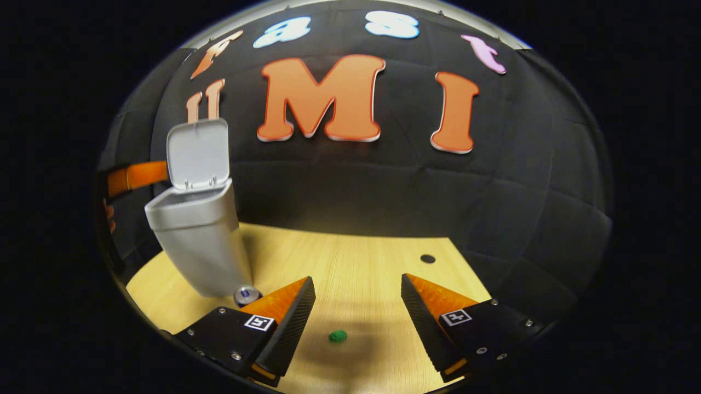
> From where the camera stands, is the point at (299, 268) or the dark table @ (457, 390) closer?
not in this picture
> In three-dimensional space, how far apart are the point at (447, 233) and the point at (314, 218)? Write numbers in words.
fifty-one centimetres
